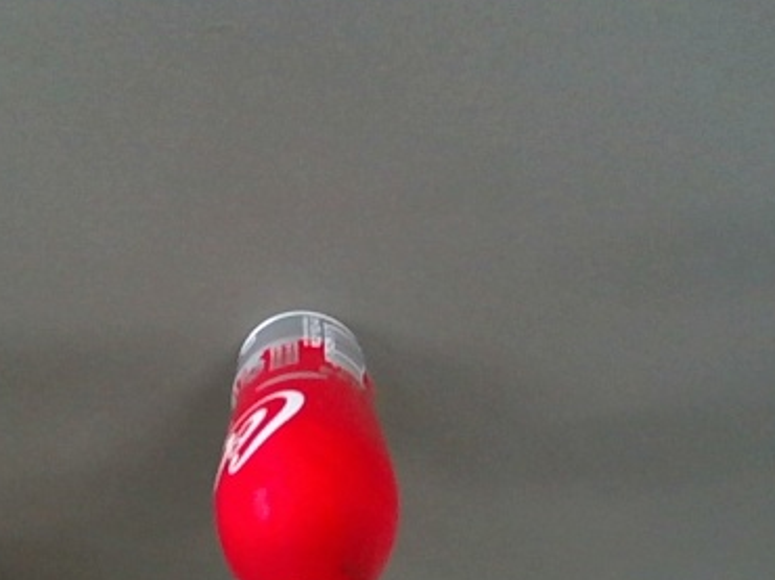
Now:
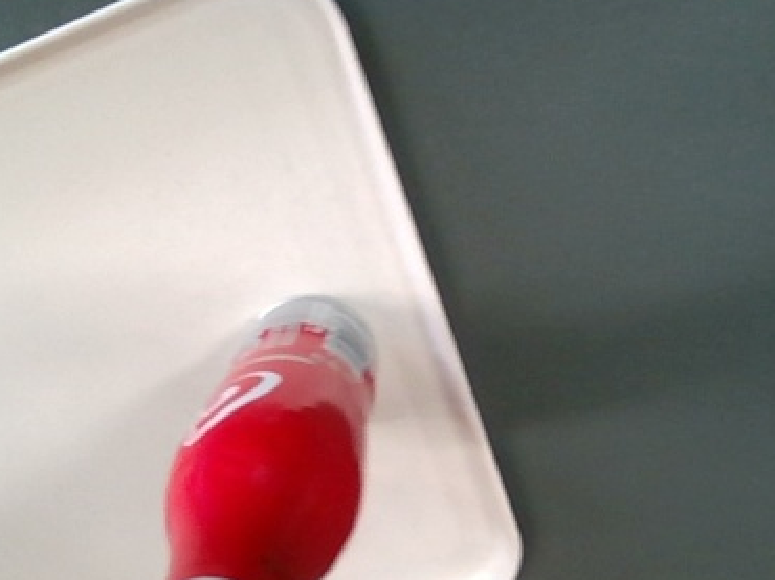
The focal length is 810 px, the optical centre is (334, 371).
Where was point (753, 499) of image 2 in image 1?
[5, 38]
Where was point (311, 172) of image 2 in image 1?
out of view
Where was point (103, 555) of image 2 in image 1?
out of view
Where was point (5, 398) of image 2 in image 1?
out of view
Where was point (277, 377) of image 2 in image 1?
moved
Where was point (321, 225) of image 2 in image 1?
out of view
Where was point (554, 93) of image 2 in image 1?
out of view
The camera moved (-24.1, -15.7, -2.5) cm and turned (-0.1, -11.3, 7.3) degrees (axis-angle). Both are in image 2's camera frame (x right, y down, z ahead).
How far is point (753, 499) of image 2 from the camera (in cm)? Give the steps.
Same point in image 1: (5, 38)
Lens distortion: small
Corrected for the turn = (5, 38) rotated by (0.1, 11.3, -7.3) degrees = (142, 89)
Disparity in x = 142 − 753 = -611 px
Pixels from centre = 142 − 334 = -192 px
Depth = (focal length × move right − pixels from centre × move ahead) / disparity = (810 × (-24.1) − (-192) × (-2.5)) / (-611) = (-19521 − 480) / (-611) = -20001 / (-611) = 32.7 cm
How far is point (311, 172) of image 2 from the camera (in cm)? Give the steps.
Same point in image 1: out of view, so can't triangulate
Depth ≈ 29.3 cm
